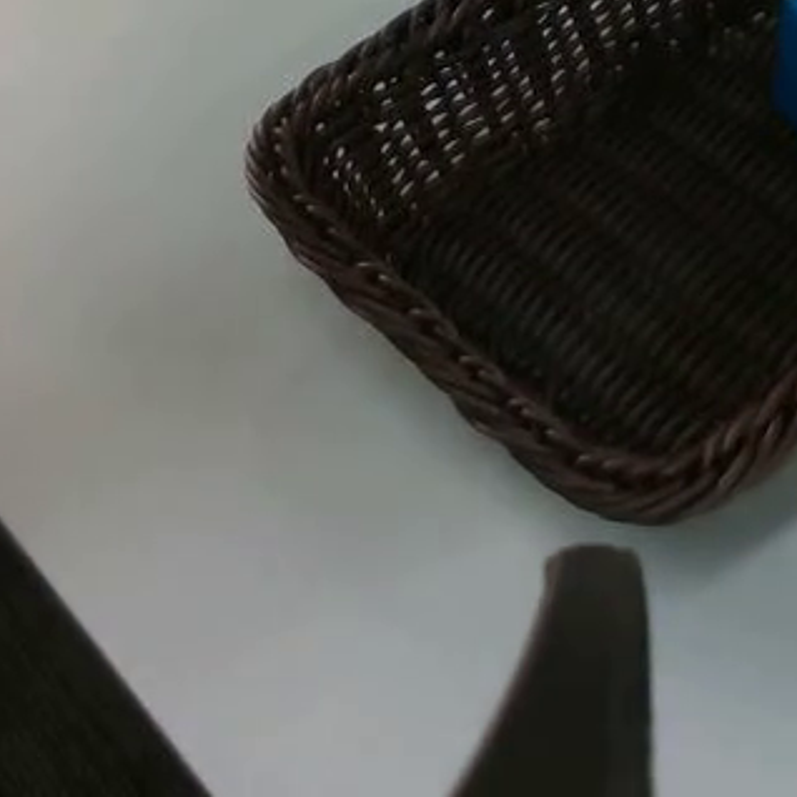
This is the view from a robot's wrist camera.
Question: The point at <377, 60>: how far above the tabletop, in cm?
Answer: 6.9 cm

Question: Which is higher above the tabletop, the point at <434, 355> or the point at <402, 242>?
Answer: the point at <434, 355>

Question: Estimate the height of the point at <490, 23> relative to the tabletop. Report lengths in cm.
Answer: 6.1 cm

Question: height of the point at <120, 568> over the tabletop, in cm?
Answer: 0.0 cm

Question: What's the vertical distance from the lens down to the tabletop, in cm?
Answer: 39.3 cm

